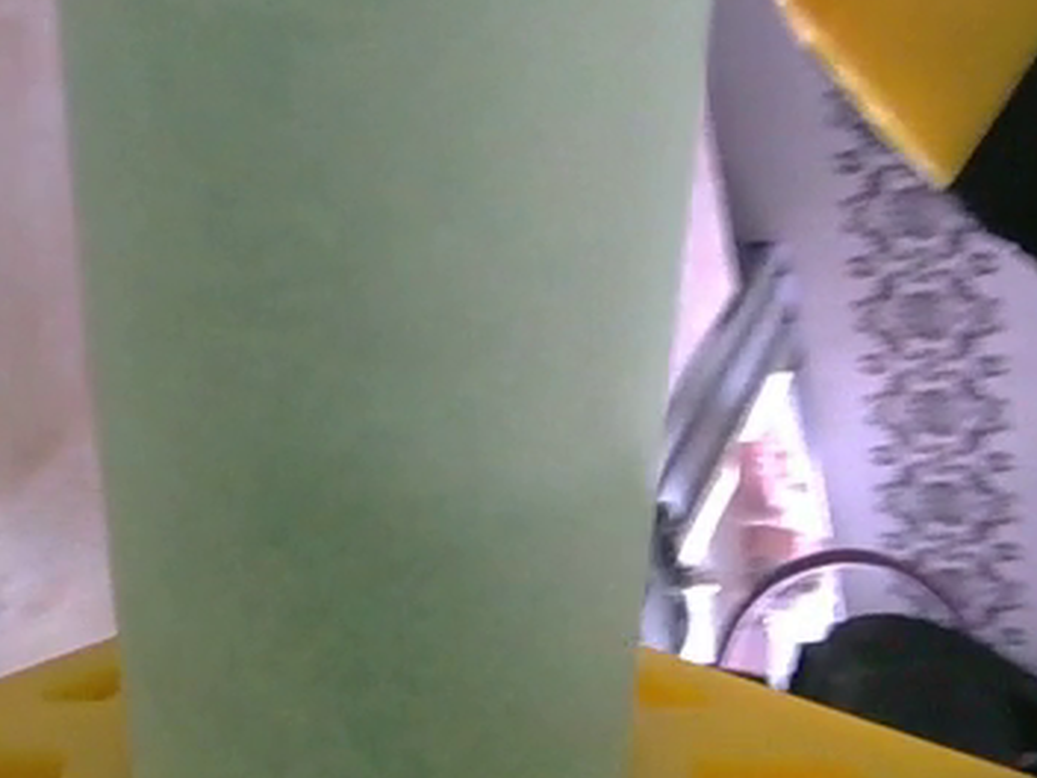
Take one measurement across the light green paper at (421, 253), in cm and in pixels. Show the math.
Physical size: about 2.7 cm
Opposite edges: (83, 253), (676, 253)
Size in pixels = 676 - 83 = 593 px
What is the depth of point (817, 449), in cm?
67.4
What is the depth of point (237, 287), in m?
0.047
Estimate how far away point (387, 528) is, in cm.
5.0
